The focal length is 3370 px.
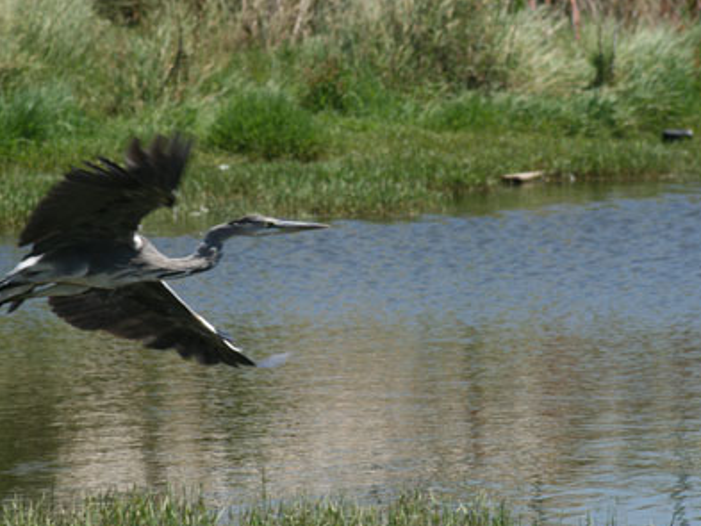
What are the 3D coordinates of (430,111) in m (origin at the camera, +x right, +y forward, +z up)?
(1.05, 44.18, 1.99)

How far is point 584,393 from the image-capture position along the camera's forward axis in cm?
1865

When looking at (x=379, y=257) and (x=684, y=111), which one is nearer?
(x=379, y=257)

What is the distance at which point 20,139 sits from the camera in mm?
38014

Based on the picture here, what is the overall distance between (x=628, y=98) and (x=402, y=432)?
29.7m

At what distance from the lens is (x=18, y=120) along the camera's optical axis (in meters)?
38.3

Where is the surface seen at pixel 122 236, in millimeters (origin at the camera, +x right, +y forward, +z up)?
(-966, 14236, 113)

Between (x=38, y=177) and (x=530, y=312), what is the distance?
1216 centimetres

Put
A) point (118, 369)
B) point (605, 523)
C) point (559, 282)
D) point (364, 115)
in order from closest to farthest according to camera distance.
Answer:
point (605, 523), point (118, 369), point (559, 282), point (364, 115)

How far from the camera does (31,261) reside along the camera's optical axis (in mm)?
14211

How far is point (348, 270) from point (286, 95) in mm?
14185

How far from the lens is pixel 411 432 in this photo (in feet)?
56.2

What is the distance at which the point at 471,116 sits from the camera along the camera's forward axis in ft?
144

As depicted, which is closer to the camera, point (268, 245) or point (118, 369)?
point (118, 369)

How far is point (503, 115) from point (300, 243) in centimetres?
1479

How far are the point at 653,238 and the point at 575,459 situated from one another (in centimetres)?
1425

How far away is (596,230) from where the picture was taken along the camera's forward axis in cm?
3075

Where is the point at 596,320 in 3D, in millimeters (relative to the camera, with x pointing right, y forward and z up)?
(1679, 22951, -389)

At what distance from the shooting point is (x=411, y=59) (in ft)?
153

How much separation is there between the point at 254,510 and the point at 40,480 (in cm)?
216

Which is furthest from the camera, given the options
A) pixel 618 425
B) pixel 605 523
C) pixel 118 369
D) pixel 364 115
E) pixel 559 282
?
pixel 364 115

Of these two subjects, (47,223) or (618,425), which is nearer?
(47,223)

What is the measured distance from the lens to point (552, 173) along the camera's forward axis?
130 ft
